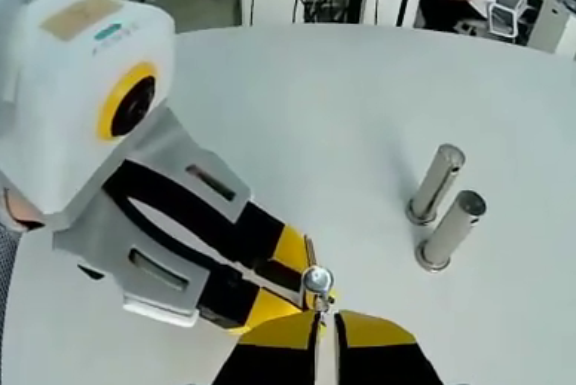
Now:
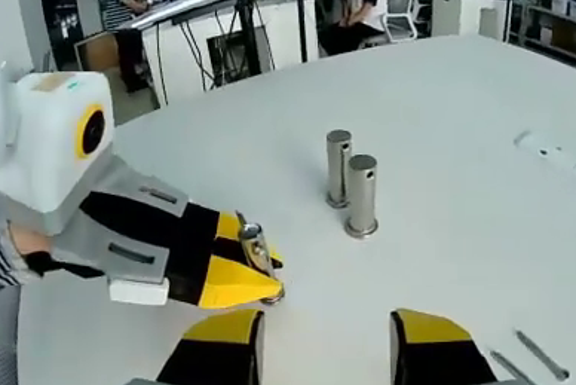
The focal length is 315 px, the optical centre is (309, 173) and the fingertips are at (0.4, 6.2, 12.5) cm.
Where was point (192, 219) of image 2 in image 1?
[247, 227]
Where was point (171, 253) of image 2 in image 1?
[211, 277]
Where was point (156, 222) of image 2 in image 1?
[201, 220]
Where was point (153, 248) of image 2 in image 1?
[189, 267]
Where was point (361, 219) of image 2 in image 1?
[438, 251]
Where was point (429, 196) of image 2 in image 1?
[506, 246]
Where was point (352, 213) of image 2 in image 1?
[431, 240]
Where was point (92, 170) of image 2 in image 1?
[128, 140]
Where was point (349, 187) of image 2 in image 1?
[441, 214]
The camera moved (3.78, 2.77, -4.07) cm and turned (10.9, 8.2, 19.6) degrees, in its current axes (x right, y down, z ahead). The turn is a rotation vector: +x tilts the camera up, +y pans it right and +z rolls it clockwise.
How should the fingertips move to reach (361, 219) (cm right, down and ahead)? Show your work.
Same point in image 1: (438, 251)
Lens distortion: too large to triangulate
Estimated depth ≈ 23.0 cm
Right of the camera = (x − centre x) × depth / focal length = (361 − 309) × 23.0 / 315 = 3.8 cm
Down from the camera = (y − centre y) × depth / focal length = (219 − 173) × 23.0 / 315 = 3.4 cm
From the fingertips = (right, down, depth) − fingertips = (3.8, 3.4, 23.0) − (0.4, 6.2, 12.5) = (3.4, -2.8, 10.5) cm
If I closed now, would that point be between the fingertips? no
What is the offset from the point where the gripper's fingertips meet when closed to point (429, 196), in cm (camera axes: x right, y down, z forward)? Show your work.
Same point in image 1: (506, 246)
Lens distortion: too large to triangulate
Estimated depth ≈ 26.7 cm
Right of the camera ≈ 10.8 cm
Down from the camera ≈ 2.1 cm
From the fingertips = (right, down, depth) − fingertips = (10.8, 2.1, 26.7) − (0.4, 6.2, 12.5) = (10.4, -4.1, 14.2) cm
If I closed now, would that point be between the fingertips? no
